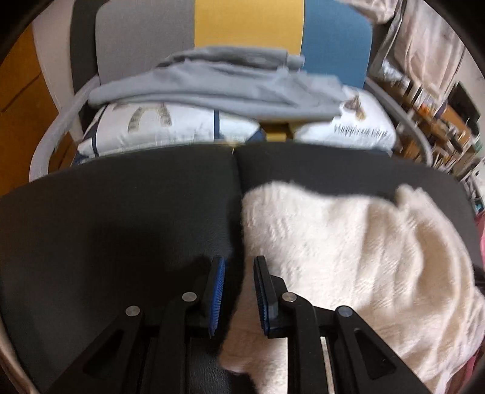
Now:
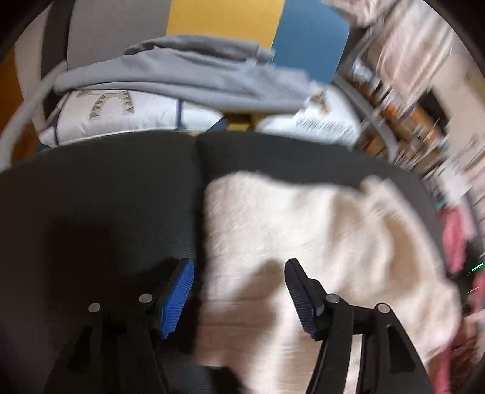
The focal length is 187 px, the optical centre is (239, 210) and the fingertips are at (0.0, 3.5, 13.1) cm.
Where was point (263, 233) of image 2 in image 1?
[298, 245]
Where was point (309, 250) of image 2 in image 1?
[343, 262]
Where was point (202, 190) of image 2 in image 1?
[240, 200]
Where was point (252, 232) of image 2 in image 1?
[287, 243]
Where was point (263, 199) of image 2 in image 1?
[298, 210]
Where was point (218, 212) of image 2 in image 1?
[255, 222]
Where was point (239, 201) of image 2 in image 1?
[275, 211]
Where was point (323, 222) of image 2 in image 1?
[357, 233]
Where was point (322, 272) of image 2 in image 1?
[355, 284]
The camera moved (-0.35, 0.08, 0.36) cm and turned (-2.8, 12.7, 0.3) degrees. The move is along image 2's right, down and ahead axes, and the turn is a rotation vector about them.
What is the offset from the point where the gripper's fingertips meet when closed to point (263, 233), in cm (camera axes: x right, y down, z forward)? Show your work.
In image 1: (298, 245)
Lens distortion: small
Corrected for the turn = (298, 245) rotated by (2.8, -12.7, -0.3) degrees = (255, 234)
Shift in x = 255 - 263 = -8 px, too small to triangulate
Depth by eye ≈ 14.4 cm
Right of the camera = (x - centre x) * depth / focal length = (263 - 239) * 14.4 / 187 = 1.8 cm
Down from the camera = (y - centre y) * depth / focal length = (233 - 210) * 14.4 / 187 = 1.8 cm
Offset = (right, down, depth) - fingertips = (1.8, 1.8, 14.4) - (0.0, 3.5, 13.1) = (1.8, -1.7, 1.3) cm
Between the fingers? no
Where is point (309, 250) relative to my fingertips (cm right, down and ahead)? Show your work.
In image 1: (343, 262)
Lens distortion: too large to triangulate
Depth by eye ≈ 14.7 cm
Right of the camera ≈ 5.9 cm
Down from the camera ≈ 3.4 cm
Offset = (right, down, depth) - fingertips = (5.9, 3.4, 14.7) - (0.0, 3.5, 13.1) = (5.9, -0.1, 1.6) cm
Between the fingers? no
